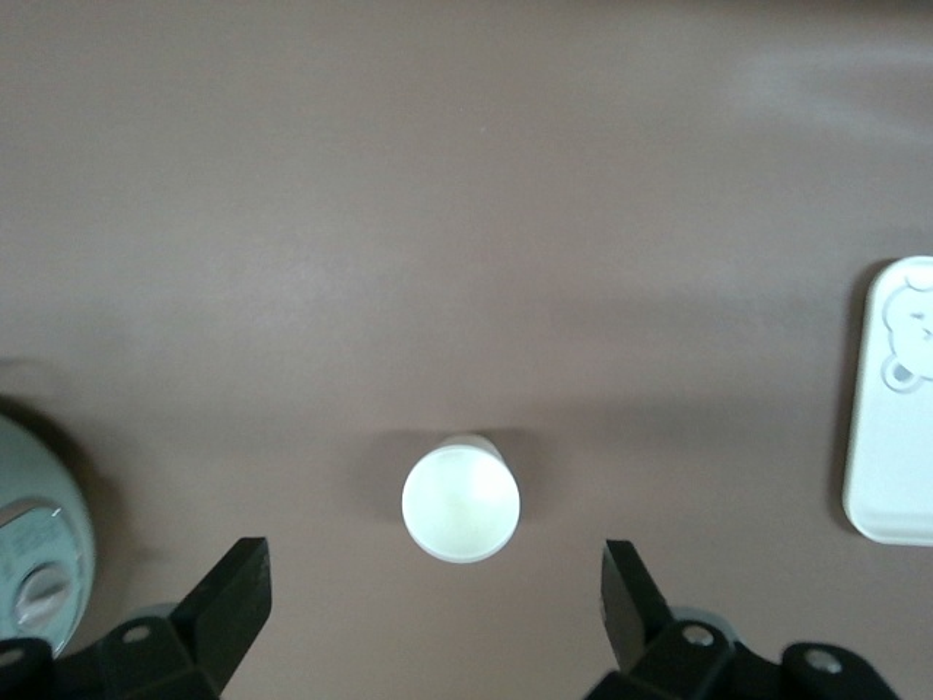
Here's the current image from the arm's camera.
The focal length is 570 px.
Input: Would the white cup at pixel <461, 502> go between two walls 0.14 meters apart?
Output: Yes.
